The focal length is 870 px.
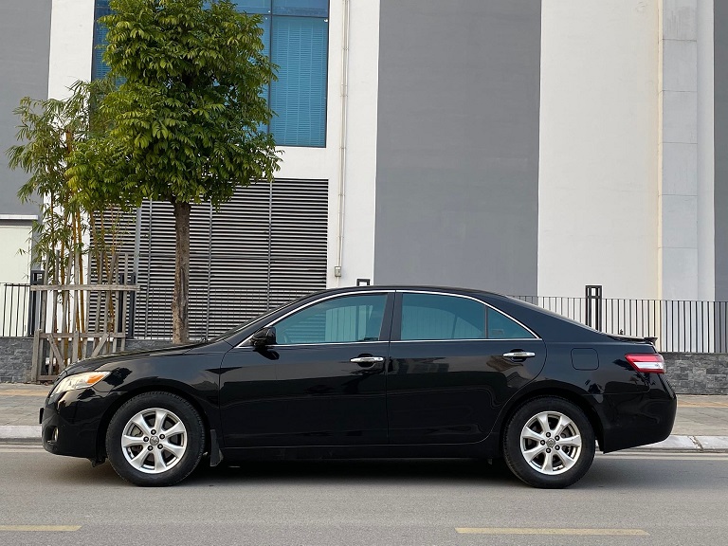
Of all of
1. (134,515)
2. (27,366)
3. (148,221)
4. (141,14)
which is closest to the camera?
(134,515)

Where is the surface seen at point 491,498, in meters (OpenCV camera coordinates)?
(1.00, 1.76, 6.86)

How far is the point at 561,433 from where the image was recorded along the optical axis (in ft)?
23.6

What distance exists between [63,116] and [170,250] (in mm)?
3628

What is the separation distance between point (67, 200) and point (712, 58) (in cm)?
1405

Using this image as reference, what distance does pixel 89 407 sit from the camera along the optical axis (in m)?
6.96

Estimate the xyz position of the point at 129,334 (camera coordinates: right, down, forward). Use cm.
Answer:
(-442, 115, 1647)

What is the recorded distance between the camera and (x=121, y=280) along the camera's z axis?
16531 millimetres

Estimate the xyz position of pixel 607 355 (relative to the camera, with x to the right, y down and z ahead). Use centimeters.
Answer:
(203, 69, 730)

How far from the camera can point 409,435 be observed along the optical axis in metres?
7.11

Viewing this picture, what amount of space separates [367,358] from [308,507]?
52.6 inches

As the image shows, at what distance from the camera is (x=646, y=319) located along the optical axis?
18.8 meters

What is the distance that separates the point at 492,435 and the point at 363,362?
1.22 m

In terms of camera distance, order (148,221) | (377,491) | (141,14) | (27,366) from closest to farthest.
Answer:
(377,491) < (141,14) < (27,366) < (148,221)

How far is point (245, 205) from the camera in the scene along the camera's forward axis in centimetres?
1864

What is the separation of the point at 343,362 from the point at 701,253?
47.2 feet

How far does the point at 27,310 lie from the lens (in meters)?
16.5

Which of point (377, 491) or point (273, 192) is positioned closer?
point (377, 491)

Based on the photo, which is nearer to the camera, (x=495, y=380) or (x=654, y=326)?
(x=495, y=380)

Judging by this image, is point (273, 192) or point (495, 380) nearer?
point (495, 380)

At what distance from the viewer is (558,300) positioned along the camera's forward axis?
18797 millimetres

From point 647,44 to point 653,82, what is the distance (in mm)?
886

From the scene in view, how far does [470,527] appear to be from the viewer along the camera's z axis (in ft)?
19.0
